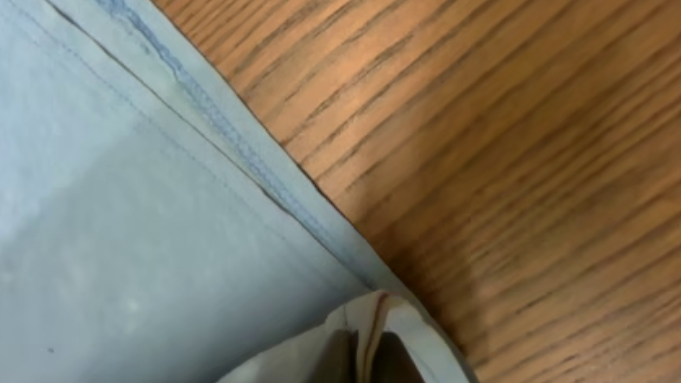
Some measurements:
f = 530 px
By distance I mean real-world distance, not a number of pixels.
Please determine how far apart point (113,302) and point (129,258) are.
about 0.021 metres
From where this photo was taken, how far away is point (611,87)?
about 0.180 metres
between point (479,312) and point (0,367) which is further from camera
point (0,367)
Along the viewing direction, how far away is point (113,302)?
about 0.225 metres
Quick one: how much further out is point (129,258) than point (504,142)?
about 0.031 metres
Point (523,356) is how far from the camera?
about 0.205 metres
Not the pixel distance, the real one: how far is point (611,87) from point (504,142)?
about 0.042 metres
